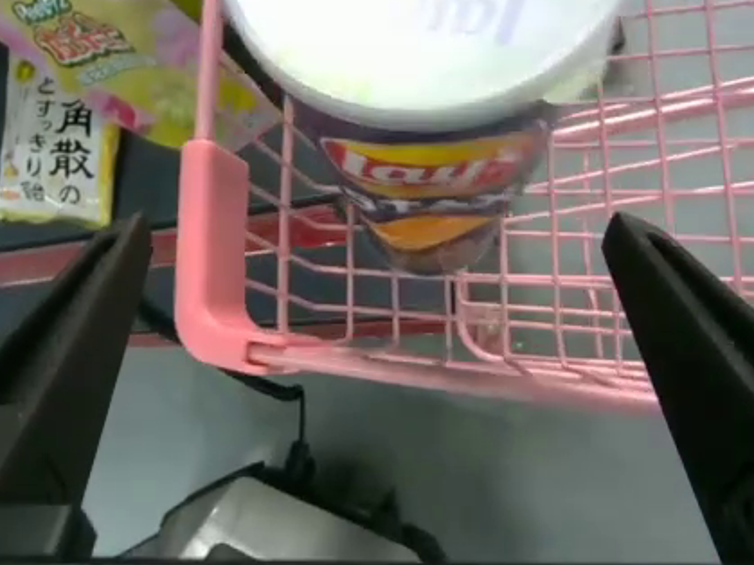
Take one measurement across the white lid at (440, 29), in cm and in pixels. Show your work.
True size ≈ 5.8 cm
Edges: (240, 29), (610, 29)
Apparent size = 610 − 240 = 370 px
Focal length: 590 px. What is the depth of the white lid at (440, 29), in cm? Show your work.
Depth = focal length × true size ÷ apparent size = 590 × 5.8 ÷ 370 = 9.2 cm
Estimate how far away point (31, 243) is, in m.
0.530
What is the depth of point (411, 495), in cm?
90.0
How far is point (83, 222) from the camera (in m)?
0.503
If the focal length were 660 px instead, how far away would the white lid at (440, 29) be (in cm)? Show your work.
Depth = focal length × true size ÷ apparent size = 660 × 5.8 ÷ 370 = 10.3 cm
